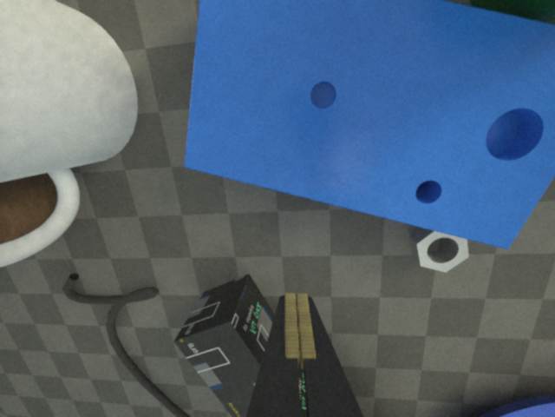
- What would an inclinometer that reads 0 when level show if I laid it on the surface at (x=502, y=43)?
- around 0 degrees
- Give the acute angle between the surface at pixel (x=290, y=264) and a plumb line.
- around 90 degrees
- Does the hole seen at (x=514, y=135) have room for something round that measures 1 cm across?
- yes
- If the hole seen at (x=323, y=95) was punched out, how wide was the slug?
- around 1 cm
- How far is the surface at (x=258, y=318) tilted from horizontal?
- around 90 degrees
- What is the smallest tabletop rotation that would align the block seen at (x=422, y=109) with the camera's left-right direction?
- around 13 degrees
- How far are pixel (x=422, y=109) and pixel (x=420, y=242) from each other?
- around 8 cm
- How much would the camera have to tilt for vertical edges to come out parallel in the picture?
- around 69 degrees
